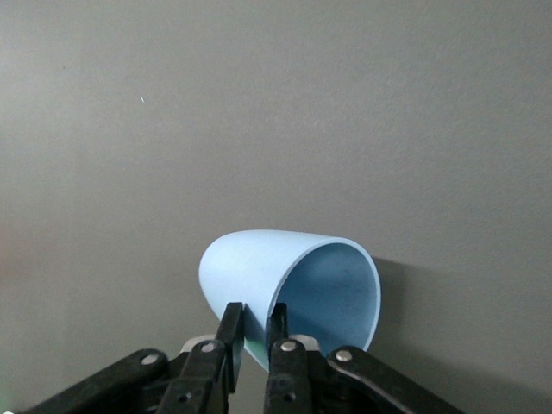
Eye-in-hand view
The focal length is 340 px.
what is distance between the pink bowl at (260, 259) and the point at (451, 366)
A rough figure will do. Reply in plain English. I don't see any pink bowl in this image.
